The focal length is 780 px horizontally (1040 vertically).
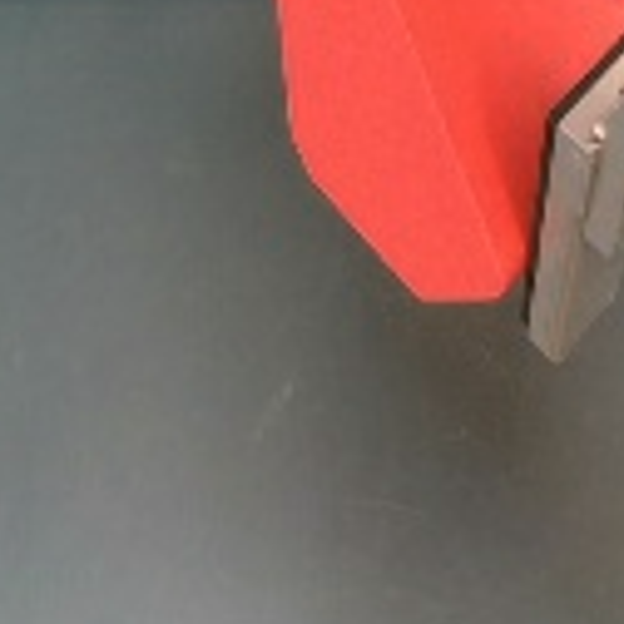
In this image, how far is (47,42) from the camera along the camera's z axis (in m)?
0.26

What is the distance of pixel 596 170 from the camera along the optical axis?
106mm

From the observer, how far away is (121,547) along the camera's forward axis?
0.18 metres

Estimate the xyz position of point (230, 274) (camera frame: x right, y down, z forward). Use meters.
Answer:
(-0.021, -0.007, 0.211)

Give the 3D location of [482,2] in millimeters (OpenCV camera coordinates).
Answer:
(27, -37, 121)

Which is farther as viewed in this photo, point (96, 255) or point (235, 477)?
point (96, 255)

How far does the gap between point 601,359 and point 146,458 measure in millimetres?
116

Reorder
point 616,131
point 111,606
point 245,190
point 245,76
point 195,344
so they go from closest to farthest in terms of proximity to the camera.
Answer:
point 616,131, point 111,606, point 195,344, point 245,190, point 245,76

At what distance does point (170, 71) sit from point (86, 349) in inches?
3.16

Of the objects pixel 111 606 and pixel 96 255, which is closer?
pixel 111 606

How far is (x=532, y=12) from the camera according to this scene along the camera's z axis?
0.12 meters

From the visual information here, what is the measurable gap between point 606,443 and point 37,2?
20.8cm

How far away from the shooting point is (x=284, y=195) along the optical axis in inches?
8.81

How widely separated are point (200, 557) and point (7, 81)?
0.450 ft

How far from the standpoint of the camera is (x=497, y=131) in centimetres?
12.3

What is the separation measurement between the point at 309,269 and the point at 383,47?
9.3 centimetres

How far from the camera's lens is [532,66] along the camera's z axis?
125 millimetres

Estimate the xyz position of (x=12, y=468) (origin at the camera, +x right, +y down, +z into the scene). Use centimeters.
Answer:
(-6.9, 2.7, 18.7)

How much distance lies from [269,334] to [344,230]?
3.3 centimetres

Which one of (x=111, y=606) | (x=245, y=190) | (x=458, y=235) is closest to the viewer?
(x=458, y=235)

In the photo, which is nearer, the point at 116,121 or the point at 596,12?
the point at 596,12

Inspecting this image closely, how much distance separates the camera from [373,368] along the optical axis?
7.72 inches

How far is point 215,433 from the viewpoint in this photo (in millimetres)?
189
